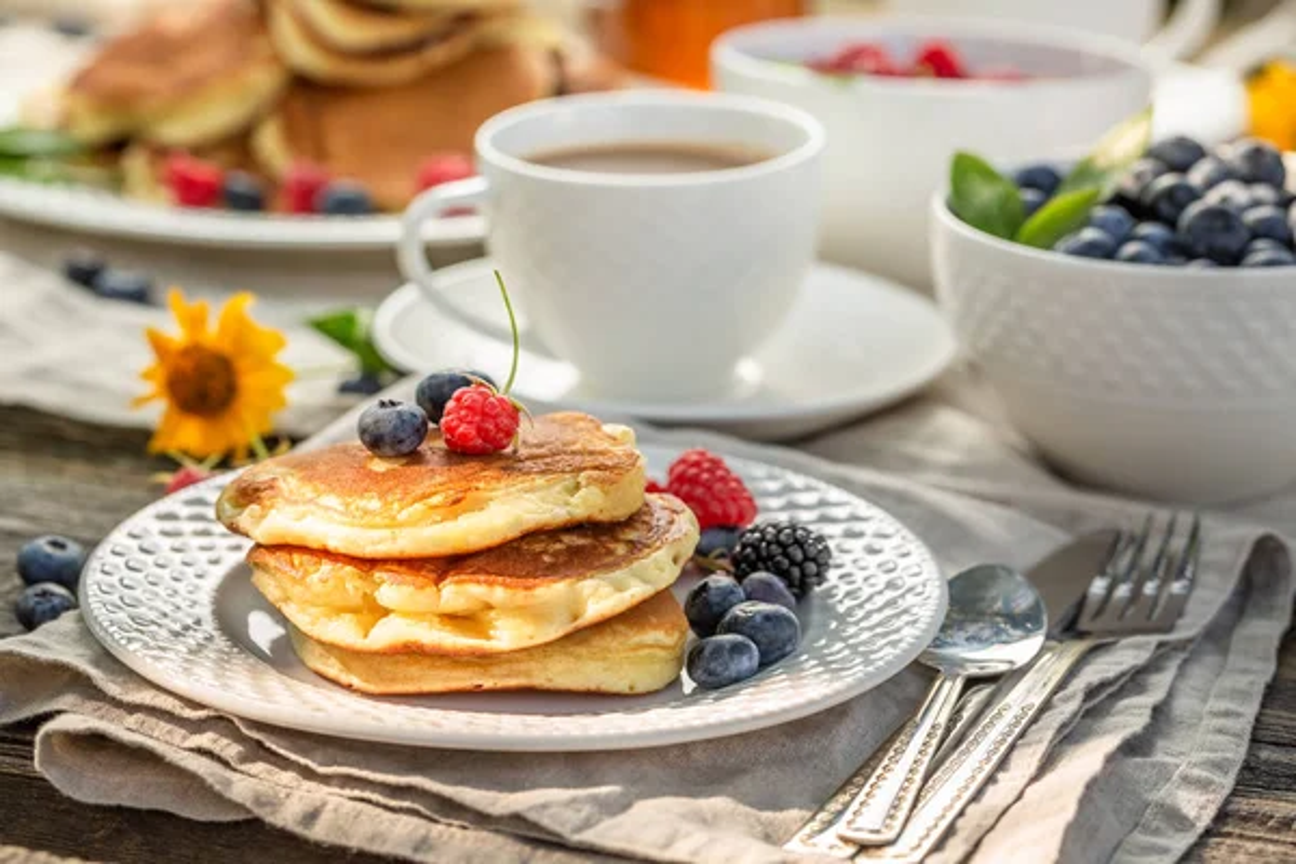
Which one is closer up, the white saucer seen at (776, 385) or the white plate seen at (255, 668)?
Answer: The white plate.
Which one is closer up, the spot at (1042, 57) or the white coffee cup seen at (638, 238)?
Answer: The white coffee cup seen at (638, 238).
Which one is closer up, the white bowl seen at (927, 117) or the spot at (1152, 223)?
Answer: The spot at (1152, 223).
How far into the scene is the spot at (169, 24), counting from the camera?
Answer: 101.0 centimeters.
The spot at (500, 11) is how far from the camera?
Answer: 100.9 centimeters.
